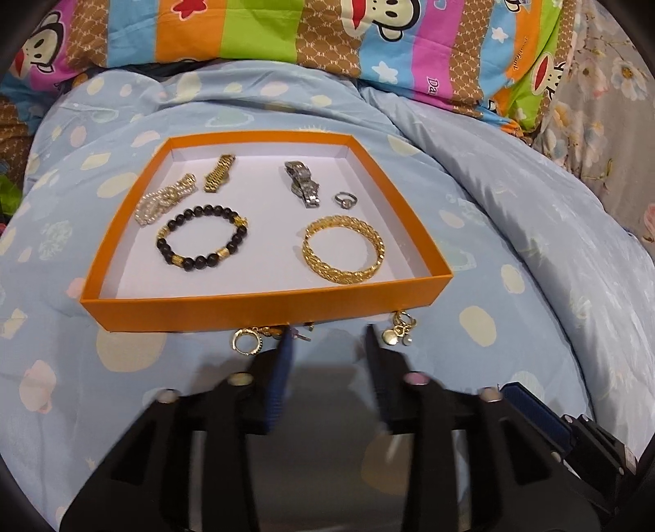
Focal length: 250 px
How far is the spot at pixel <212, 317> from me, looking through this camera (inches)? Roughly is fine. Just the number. 4
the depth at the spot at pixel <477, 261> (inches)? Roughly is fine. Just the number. 8
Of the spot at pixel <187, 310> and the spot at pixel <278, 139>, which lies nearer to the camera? spot at pixel <187, 310>
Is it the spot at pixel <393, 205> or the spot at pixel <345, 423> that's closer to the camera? spot at pixel <345, 423>
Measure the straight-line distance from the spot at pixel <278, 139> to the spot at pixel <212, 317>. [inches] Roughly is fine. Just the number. 8
